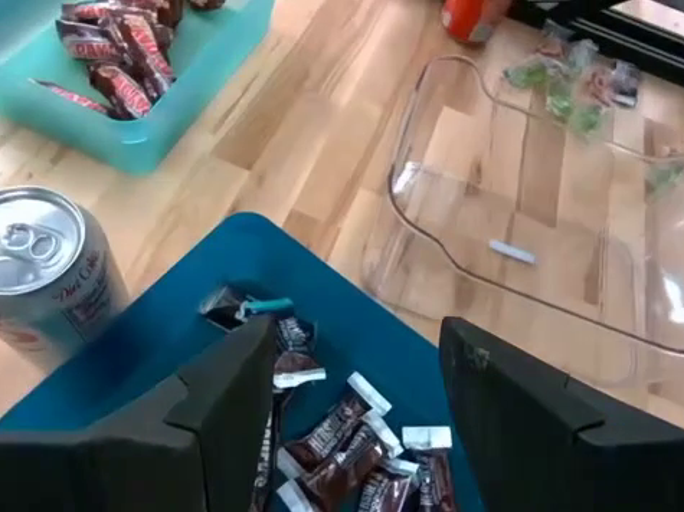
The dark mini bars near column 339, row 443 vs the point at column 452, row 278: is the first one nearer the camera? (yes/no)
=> Yes
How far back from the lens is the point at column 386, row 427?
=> About 29.5 centimetres
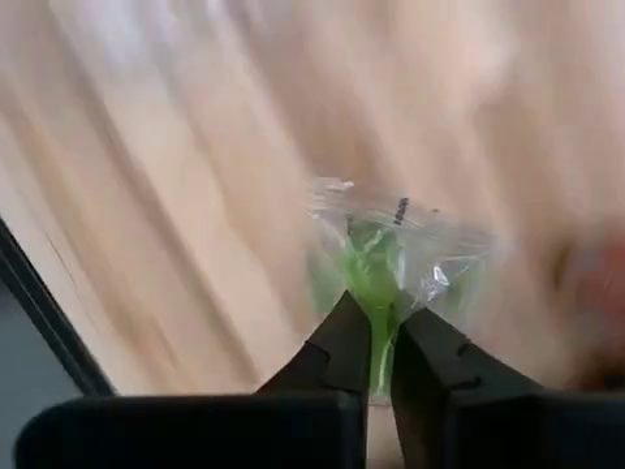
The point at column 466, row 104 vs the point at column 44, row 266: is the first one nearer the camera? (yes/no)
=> Yes
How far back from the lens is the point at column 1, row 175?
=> About 26.4 centimetres
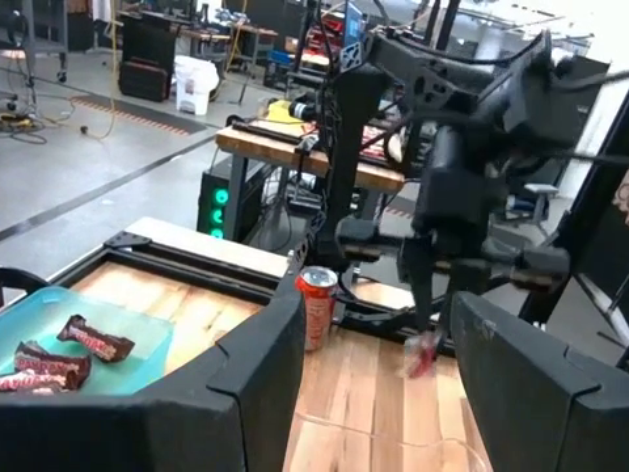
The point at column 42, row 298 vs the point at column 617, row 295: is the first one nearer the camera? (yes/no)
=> Yes
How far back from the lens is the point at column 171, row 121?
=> About 492.6 centimetres
